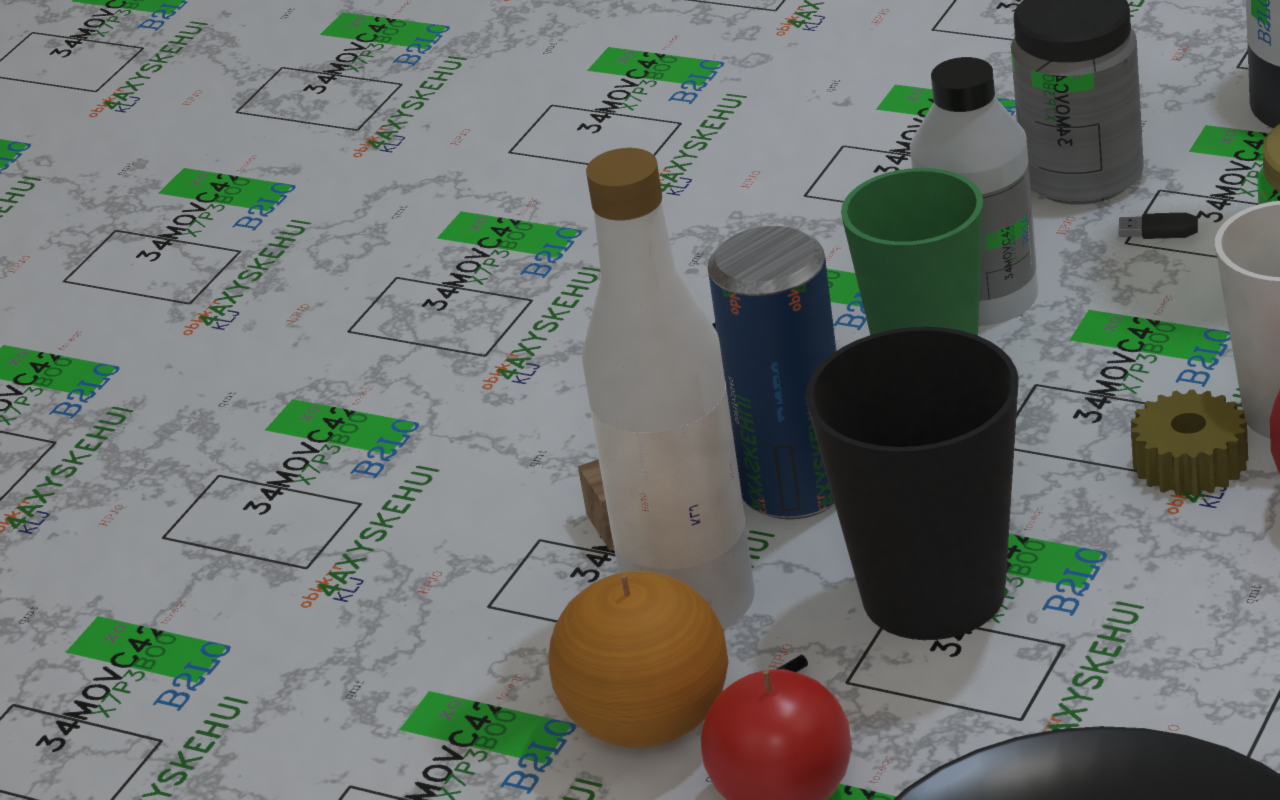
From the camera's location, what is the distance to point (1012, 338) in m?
1.713

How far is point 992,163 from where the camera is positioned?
167.4 cm

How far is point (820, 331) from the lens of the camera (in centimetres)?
156.3

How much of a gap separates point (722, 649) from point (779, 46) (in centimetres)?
58.7

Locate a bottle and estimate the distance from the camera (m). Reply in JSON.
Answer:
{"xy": [995, 168], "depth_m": 1.675}

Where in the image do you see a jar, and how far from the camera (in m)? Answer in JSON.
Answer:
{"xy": [1078, 97], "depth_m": 1.759}

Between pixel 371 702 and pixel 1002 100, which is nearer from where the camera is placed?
pixel 371 702

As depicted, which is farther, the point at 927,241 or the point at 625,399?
the point at 927,241

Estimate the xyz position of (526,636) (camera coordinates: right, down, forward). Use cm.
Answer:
(-5.1, 10.7, 157.2)

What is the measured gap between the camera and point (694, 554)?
1.529 metres

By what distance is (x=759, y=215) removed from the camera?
183.5 cm

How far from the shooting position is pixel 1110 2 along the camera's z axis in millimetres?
1766

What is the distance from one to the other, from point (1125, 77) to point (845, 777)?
46.7 centimetres

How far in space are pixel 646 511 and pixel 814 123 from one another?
1.463 ft

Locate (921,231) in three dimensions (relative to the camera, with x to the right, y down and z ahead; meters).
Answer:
(0.137, -0.082, 1.683)

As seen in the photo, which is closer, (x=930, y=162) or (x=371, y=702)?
(x=371, y=702)

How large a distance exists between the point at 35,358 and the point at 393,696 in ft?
1.211

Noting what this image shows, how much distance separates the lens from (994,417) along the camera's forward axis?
1467 millimetres

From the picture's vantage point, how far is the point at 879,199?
167.1cm
